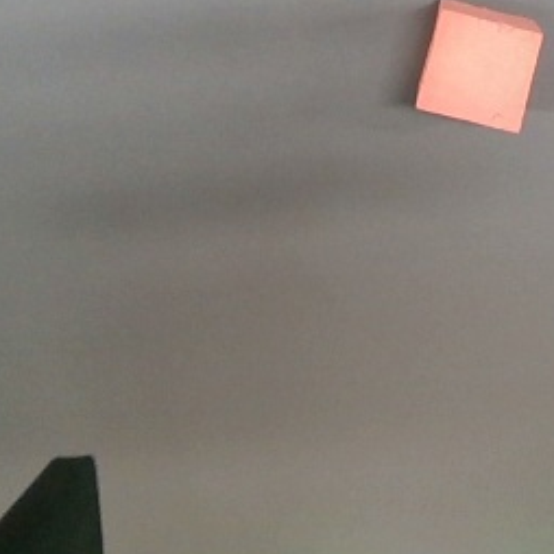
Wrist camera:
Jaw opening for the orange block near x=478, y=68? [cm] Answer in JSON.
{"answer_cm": 6.0}
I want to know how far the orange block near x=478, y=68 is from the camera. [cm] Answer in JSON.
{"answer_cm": 47.9}
